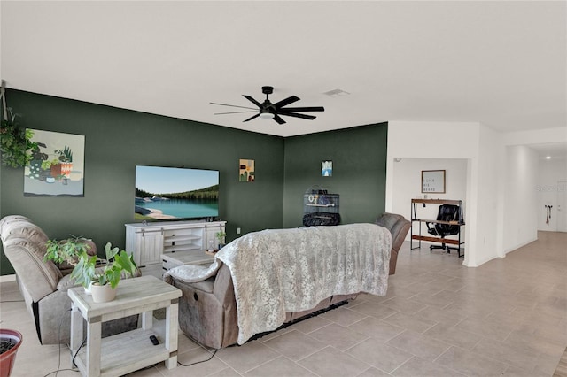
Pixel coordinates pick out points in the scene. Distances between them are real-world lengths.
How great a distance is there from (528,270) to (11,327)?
7.31 metres

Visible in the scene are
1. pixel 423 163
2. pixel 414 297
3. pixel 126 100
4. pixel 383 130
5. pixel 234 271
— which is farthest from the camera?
pixel 423 163

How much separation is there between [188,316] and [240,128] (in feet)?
16.3

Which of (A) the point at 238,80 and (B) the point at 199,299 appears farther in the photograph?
(A) the point at 238,80

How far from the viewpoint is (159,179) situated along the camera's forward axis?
5949 millimetres

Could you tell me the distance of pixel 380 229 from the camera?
3.89 metres

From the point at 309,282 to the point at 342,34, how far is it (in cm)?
218

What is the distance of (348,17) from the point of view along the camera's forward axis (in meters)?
2.48

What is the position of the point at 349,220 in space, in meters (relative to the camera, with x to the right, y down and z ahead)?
(1.35, 0.66, 6.93)

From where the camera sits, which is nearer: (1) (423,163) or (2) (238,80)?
(2) (238,80)

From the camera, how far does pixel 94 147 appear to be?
5.28 m

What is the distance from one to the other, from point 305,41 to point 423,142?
407cm

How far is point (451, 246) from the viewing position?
8.20 meters

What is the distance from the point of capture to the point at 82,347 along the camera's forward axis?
255 cm

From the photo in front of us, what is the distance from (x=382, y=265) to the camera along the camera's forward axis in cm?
379

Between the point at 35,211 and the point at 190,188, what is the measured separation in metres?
2.38

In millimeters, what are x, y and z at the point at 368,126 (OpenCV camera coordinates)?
(1659, -1212, 6570)

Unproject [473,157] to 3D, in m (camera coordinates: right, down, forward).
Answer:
(3.42, -0.55, 6.09)

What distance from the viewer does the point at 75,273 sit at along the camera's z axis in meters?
2.29

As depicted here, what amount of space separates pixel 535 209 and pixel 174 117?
989 cm

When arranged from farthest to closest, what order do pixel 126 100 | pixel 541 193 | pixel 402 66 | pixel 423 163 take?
1. pixel 541 193
2. pixel 423 163
3. pixel 126 100
4. pixel 402 66

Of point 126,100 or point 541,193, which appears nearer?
point 126,100

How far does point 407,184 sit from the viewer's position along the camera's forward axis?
30.2ft
